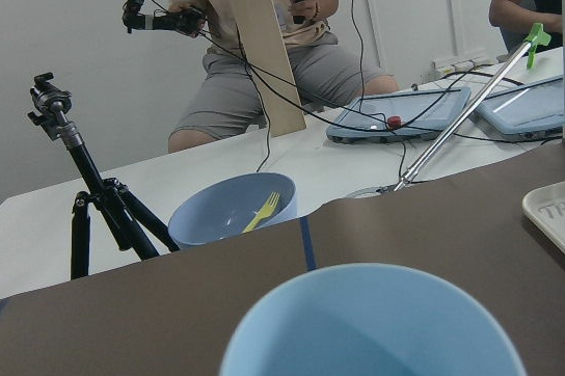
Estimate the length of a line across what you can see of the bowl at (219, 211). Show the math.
True size: about 19.3 cm
Opposite edges: (168, 225), (295, 188)
Apparent size = sqrt((295 - 168)^2 + (225 - 188)^2) = 132 px
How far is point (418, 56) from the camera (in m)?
2.55
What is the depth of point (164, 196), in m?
1.04
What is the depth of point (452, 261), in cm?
48.7
